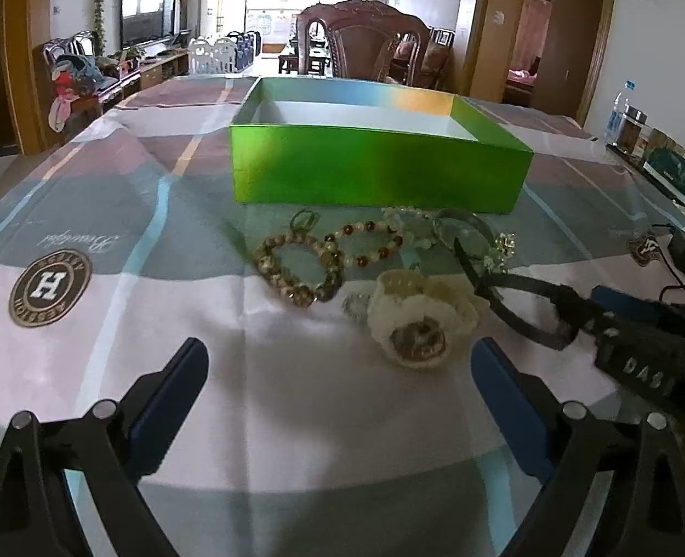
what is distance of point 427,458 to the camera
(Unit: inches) 5.6
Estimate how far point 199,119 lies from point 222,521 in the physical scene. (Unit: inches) 19.5
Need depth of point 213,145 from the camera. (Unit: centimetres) 36.2
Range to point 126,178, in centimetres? 29.3
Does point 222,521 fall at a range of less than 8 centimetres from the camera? Nope
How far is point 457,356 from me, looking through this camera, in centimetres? 18.9
